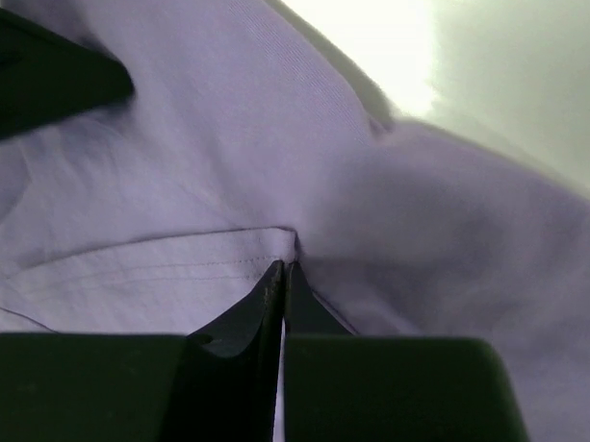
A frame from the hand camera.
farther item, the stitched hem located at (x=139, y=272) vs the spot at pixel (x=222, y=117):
stitched hem located at (x=139, y=272)
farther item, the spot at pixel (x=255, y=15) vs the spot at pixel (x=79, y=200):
spot at pixel (x=79, y=200)
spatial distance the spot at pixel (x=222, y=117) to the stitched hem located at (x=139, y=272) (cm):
9.1
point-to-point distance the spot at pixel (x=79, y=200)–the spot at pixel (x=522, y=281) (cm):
19.4
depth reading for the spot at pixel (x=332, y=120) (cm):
12.3
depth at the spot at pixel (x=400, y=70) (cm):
11.7
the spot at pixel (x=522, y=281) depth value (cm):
12.0
